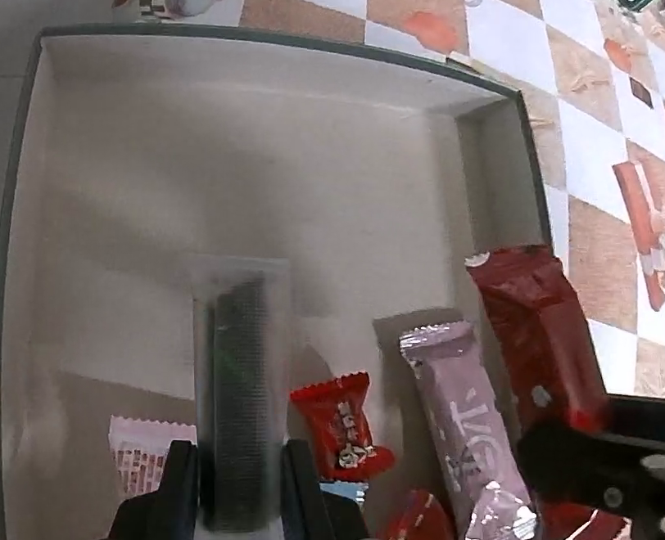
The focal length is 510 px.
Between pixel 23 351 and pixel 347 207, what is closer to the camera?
pixel 23 351

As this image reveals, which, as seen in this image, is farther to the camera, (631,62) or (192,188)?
(631,62)

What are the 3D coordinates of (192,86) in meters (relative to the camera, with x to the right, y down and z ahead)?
(-0.054, -0.076, 0.190)

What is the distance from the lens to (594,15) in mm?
308

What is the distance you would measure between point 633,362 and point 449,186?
146 mm

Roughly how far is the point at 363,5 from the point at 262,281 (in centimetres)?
19.0

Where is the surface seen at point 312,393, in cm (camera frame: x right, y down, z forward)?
(-0.6, 4.2, 16.9)

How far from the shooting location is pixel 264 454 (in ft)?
0.354

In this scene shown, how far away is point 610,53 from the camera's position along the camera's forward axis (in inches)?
11.83

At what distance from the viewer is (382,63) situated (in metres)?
0.192

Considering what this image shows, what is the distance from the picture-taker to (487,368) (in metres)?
0.203

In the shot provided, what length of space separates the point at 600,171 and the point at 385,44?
0.467ft

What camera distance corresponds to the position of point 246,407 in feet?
0.358

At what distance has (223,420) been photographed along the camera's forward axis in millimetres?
107

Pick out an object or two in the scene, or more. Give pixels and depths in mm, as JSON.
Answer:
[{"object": "pink bar", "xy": [466, 436], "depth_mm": 177}, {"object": "small red candy", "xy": [343, 428], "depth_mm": 167}, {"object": "pale open box", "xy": [249, 117], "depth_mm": 195}]

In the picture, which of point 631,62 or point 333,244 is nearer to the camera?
point 333,244

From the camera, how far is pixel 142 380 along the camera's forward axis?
159mm

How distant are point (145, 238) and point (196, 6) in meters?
0.118
